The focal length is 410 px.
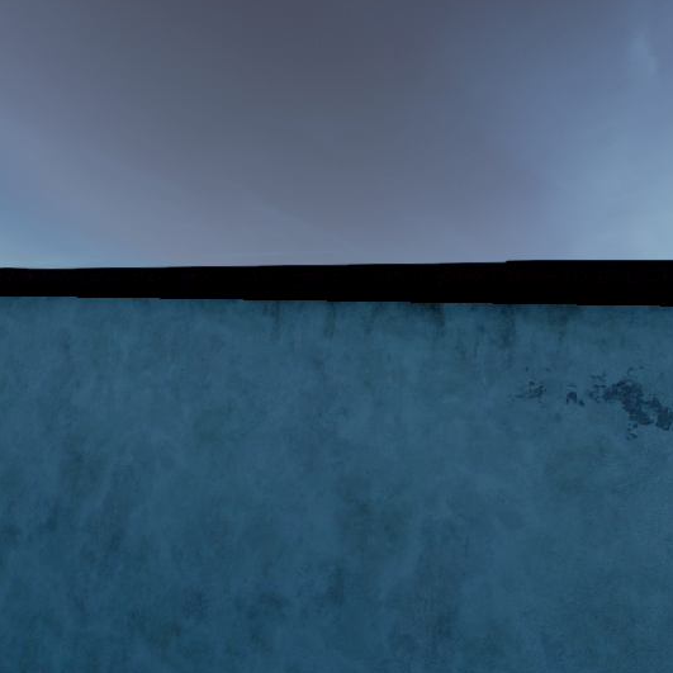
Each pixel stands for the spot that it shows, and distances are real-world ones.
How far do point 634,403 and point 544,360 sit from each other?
1.75ft

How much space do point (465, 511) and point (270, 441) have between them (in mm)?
1409

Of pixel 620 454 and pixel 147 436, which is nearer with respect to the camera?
pixel 620 454

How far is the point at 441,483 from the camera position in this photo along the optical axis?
2600 mm

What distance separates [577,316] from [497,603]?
1825 millimetres

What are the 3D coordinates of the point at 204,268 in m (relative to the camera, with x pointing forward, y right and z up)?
(3.43, -1.12, 0.57)

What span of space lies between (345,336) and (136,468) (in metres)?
2.01

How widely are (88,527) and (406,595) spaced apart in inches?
101

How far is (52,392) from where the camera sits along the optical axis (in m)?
3.64

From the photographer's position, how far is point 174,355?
11.1 ft

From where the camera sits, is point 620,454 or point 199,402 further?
point 199,402

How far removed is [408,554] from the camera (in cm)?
254

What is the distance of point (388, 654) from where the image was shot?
7.94 ft

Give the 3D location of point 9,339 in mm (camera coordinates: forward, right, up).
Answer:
(3955, -3278, -36)

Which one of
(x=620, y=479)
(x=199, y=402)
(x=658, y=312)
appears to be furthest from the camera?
(x=199, y=402)

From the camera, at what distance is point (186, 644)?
108 inches

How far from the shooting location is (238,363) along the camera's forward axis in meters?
3.21

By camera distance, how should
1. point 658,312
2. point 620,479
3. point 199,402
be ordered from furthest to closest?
1. point 199,402
2. point 658,312
3. point 620,479

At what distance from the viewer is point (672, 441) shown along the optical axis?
92.6 inches

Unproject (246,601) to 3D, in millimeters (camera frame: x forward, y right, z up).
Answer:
(2716, -625, -1842)

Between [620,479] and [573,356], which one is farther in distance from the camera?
[573,356]

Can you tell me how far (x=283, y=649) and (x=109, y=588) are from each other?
1470mm

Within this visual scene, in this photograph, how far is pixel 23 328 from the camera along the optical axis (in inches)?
155
